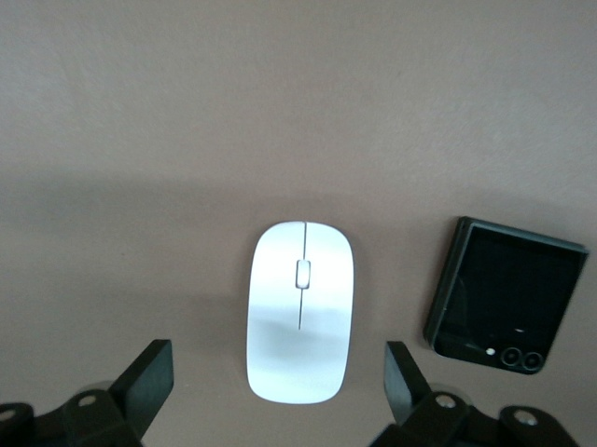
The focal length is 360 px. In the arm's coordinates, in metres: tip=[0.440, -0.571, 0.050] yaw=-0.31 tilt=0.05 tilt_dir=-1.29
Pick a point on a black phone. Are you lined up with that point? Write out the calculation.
Black phone: pixel (508, 278)
Going straight down, the gripper lands at: (280, 334)
Offset right in the image: about 0.129 m
Offset up in the image: about 0.026 m
Image right, in the arm's axes = (cos(yaw), sin(yaw)) = (cos(-0.31), sin(-0.31)) = (0.952, -0.305)
Image up, in the arm's axes = (-sin(yaw), cos(yaw)) = (0.305, 0.952)
Move = offset right * image right + offset up * image up = 0.129 * (0.952, -0.305) + 0.026 * (0.305, 0.952) = (0.131, -0.015) m
Goal = tip + move = (0.440, -0.571) + (0.131, -0.015) = (0.571, -0.586) m
Length of the move = sqrt(0.131^2 + (-0.015)^2) = 0.132 m
Lined up (within 0.02 m)? 0.132 >= 0.02, so no
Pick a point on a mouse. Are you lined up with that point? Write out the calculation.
Mouse: pixel (301, 286)
Going straight down, the gripper lands at: (280, 334)
Offset right in the image: about 0.011 m
Offset up in the image: about 0.027 m
Image right, in the arm's axes = (cos(yaw), sin(yaw)) = (cos(-0.31), sin(-0.31)) = (0.952, -0.305)
Image up, in the arm's axes = (-sin(yaw), cos(yaw)) = (0.305, 0.952)
Move = offset right * image right + offset up * image up = 0.011 * (0.952, -0.305) + 0.027 * (0.305, 0.952) = (0.019, 0.022) m
Goal = tip + move = (0.440, -0.571) + (0.019, 0.022) = (0.459, -0.549) m
Length of the move = sqrt(0.019^2 + 0.022^2) = 0.029 m
Lined up (within 0.02 m)? 0.029 >= 0.02, so no
